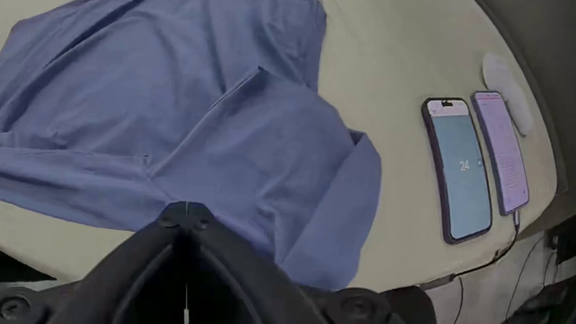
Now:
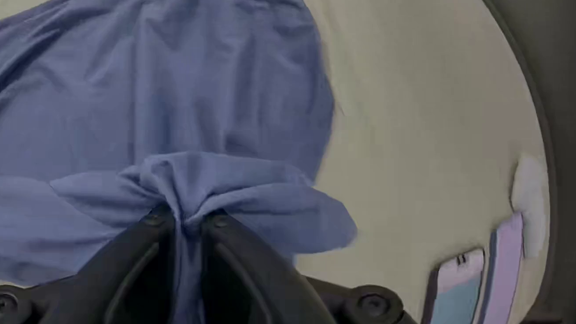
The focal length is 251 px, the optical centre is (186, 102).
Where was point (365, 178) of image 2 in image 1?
[351, 46]
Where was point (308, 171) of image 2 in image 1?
[314, 41]
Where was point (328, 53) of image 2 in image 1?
out of view
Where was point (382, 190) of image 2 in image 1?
[363, 53]
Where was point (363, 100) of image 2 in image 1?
[344, 14]
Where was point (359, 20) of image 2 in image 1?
out of view
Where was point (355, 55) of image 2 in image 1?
out of view
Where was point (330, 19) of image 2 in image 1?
out of view
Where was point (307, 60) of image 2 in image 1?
out of view
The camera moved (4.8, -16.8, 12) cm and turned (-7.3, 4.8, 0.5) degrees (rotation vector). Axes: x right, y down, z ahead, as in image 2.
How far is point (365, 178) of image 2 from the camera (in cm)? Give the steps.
In image 1: (351, 46)
Lens distortion: too large to triangulate
Depth ≈ 15.9 cm
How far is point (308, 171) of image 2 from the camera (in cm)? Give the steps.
In image 1: (314, 41)
Lens distortion: too large to triangulate
Depth ≈ 17.0 cm
